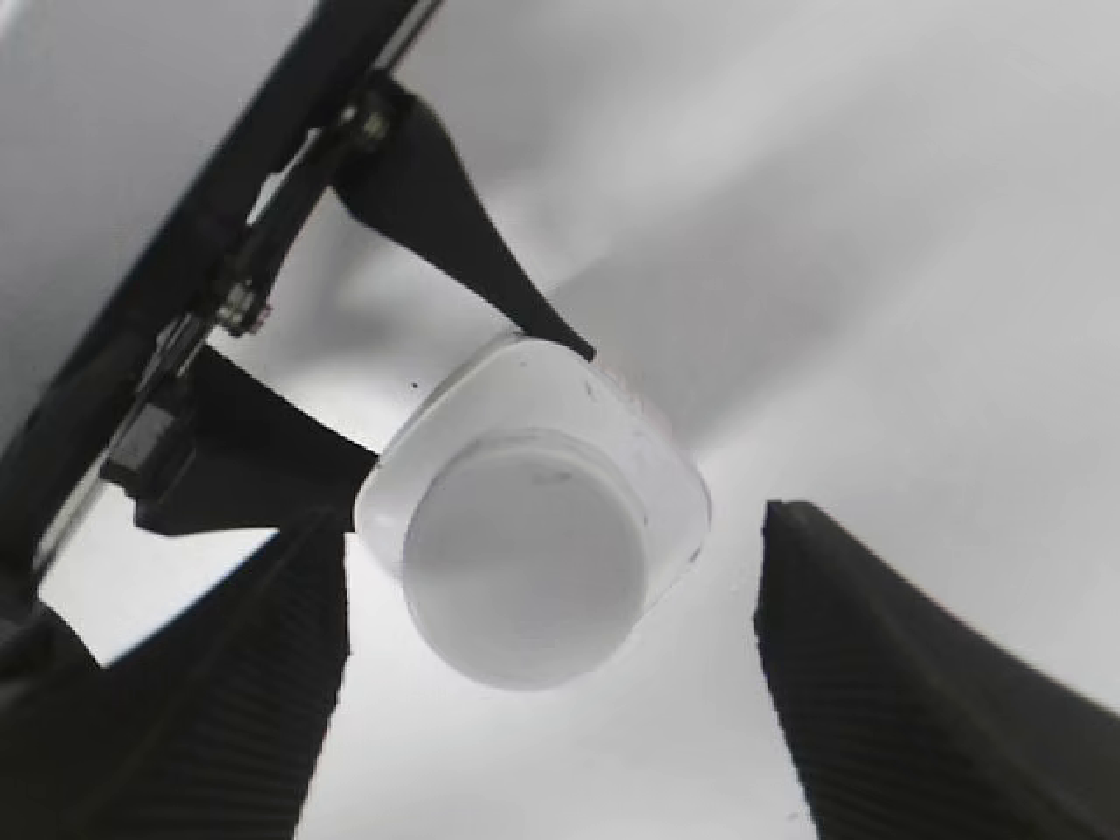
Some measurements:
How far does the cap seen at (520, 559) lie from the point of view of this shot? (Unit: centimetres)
13.6

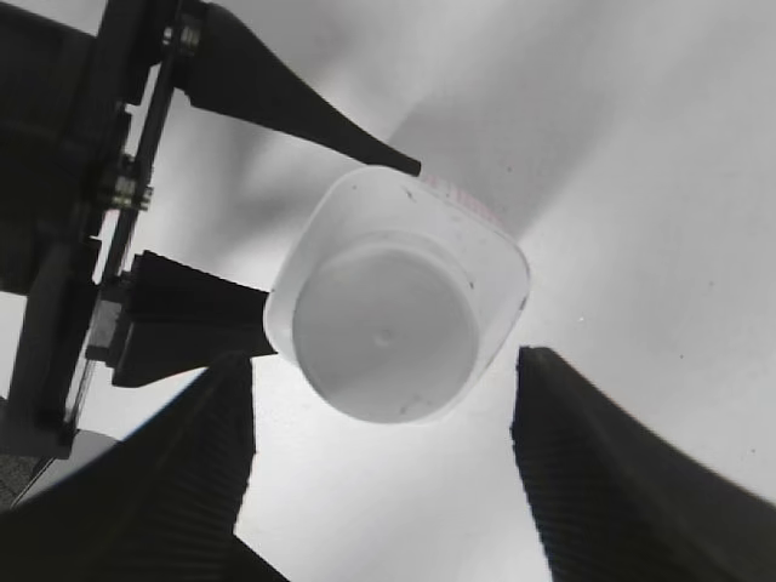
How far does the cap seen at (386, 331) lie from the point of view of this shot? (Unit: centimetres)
12.0

